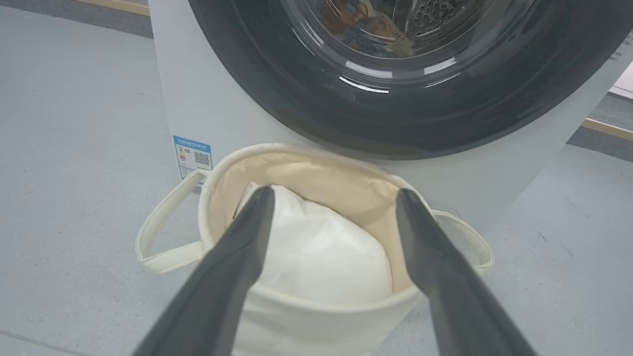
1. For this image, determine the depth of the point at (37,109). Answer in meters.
0.813 meters
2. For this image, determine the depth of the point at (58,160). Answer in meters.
0.700 meters
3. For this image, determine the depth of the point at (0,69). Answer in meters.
0.917 meters
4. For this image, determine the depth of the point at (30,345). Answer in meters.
0.445 meters
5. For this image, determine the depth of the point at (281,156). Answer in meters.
0.499 meters
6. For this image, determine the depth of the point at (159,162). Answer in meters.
0.734 meters
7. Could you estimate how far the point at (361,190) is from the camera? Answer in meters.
0.513 meters
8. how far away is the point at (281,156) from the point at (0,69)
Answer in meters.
1.013 meters
